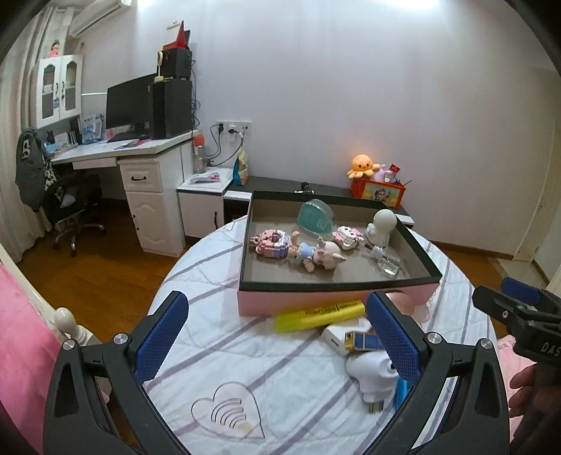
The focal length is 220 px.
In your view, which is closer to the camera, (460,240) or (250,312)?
(250,312)

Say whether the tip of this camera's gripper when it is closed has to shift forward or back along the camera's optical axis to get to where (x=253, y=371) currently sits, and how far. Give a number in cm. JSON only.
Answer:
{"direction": "forward", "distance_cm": 5.1}

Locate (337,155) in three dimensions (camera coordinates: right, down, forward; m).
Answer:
(0.417, -0.500, 1.353)

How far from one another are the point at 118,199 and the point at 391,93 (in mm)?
2503

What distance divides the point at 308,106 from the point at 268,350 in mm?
1369

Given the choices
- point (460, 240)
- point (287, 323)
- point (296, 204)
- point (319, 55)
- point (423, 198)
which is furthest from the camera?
point (460, 240)

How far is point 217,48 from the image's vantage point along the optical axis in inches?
39.68

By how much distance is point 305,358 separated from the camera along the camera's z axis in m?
0.20

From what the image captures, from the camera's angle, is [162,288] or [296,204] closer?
[162,288]

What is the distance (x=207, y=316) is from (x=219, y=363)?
6.2cm

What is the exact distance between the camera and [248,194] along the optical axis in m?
1.24

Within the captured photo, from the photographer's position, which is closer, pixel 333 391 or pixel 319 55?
pixel 333 391

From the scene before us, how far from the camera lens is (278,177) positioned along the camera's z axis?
1.48 metres

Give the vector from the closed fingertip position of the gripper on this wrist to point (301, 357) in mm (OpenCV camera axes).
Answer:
(28, 101, 69)

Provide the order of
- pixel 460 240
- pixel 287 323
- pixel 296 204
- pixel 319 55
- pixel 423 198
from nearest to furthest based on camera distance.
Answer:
pixel 287 323
pixel 296 204
pixel 319 55
pixel 423 198
pixel 460 240

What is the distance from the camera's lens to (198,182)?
1243 mm

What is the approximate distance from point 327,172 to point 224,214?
744mm

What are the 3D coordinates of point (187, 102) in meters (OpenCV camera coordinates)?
(-0.559, -0.814, 1.117)

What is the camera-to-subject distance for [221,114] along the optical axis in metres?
1.28

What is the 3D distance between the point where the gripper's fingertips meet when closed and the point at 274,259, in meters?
0.20

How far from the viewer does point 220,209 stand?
1.23m

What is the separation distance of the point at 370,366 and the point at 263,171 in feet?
4.69

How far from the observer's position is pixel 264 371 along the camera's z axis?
0.602ft

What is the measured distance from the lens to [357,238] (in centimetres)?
35.1

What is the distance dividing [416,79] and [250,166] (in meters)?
1.37

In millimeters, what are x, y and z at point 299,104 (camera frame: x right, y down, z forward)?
(157, -798, 1198)

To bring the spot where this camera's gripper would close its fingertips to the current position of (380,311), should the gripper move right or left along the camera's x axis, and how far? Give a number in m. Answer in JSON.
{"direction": "right", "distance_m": 0.051}
